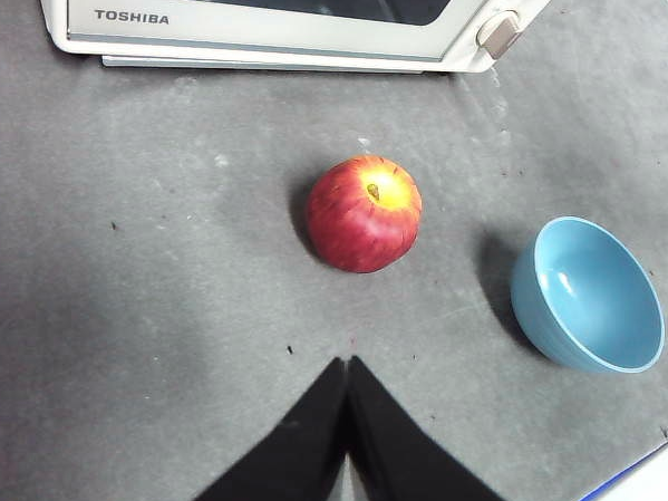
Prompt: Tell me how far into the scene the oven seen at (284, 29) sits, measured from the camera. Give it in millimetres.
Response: The photo places the oven seen at (284, 29) at a depth of 354 mm.

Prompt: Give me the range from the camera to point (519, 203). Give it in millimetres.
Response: Point (519, 203) appears at a camera distance of 466 mm.

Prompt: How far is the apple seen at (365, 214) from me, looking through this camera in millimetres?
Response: The apple seen at (365, 214) has a depth from the camera of 300 mm.

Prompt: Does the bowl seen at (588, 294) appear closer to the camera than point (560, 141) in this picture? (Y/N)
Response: Y

